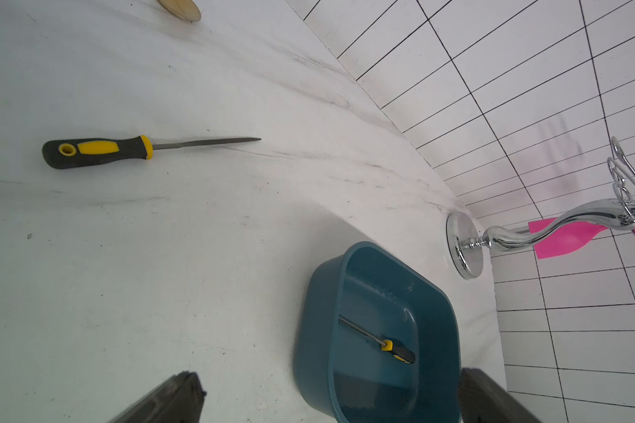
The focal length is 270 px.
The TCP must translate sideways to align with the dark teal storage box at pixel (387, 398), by 8.8 centimetres right.
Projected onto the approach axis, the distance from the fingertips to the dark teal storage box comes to 15.7 centimetres.
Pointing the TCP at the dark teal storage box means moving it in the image down.
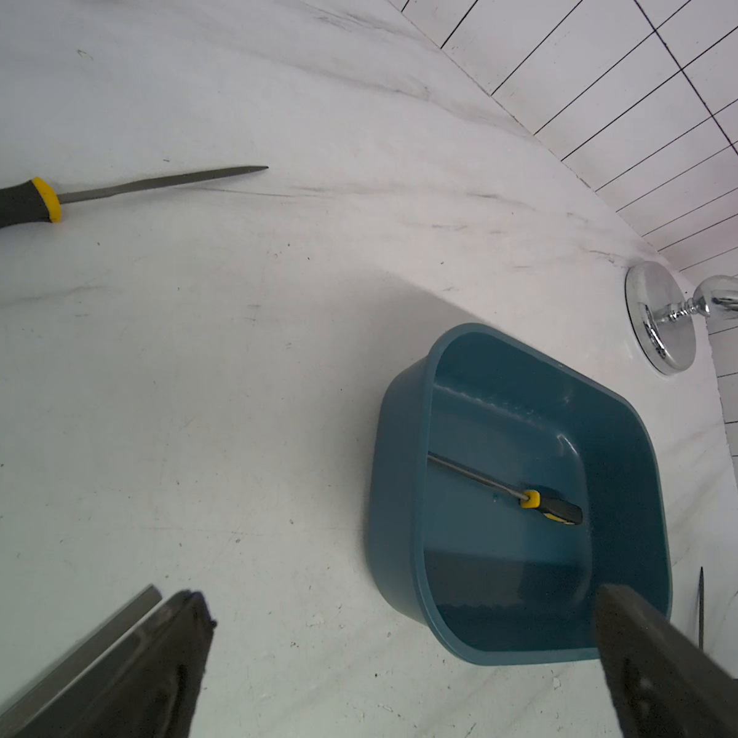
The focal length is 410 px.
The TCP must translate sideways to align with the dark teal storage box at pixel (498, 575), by 8.0 centimetres right.
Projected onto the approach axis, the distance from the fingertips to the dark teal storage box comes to 13.9 centimetres.
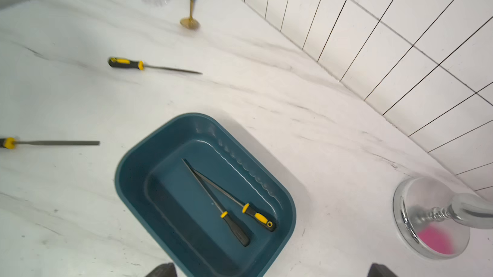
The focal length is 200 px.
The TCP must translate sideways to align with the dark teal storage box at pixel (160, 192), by 18.7 centimetres left.
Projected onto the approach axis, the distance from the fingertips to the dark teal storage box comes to 21.2 centimetres.
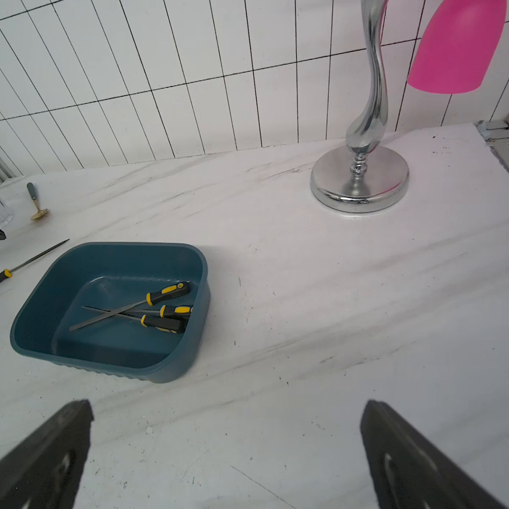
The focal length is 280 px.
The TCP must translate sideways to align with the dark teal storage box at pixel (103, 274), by 20.2 centimetres left.
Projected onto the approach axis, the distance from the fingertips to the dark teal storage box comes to 33.0 centimetres.
